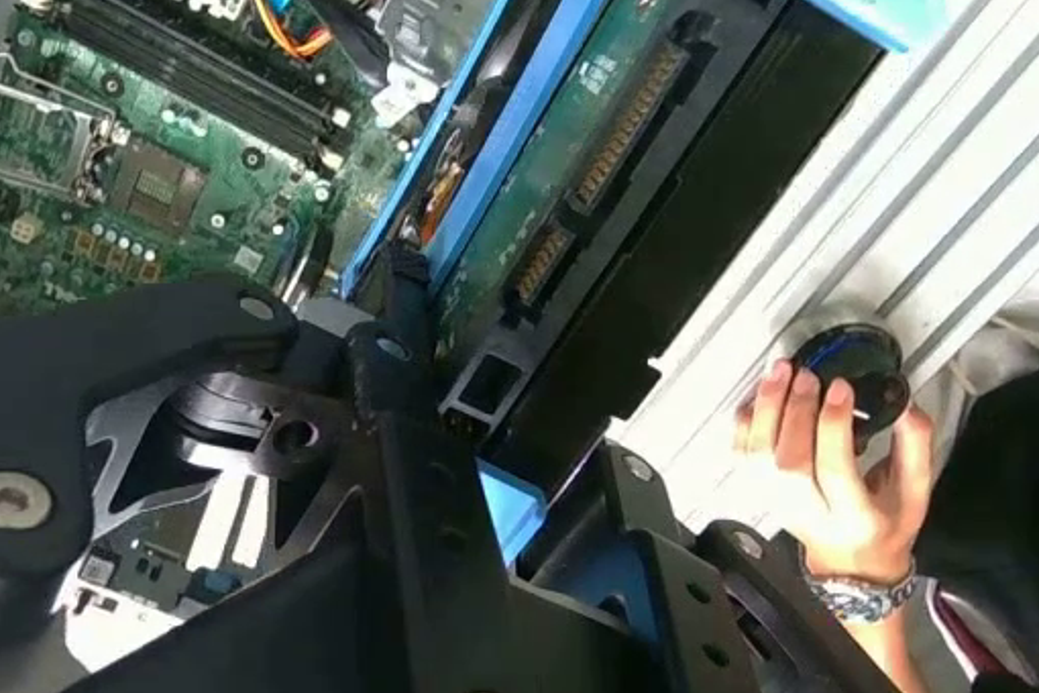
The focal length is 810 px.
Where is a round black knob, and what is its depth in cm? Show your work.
Location: (852, 365)
Edge pixels: (825, 328), (894, 419)
Size in pixels = √((894 − 825)² + (419 − 328)²) = 114 px
Physical size ≈ 6.0 cm
Distance from the camera = focal length × physical size / size in pixels = 810 × 6.0 / 114 = 42.6 cm
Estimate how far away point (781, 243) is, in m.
0.45
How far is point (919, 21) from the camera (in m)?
0.09
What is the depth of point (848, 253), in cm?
45.0
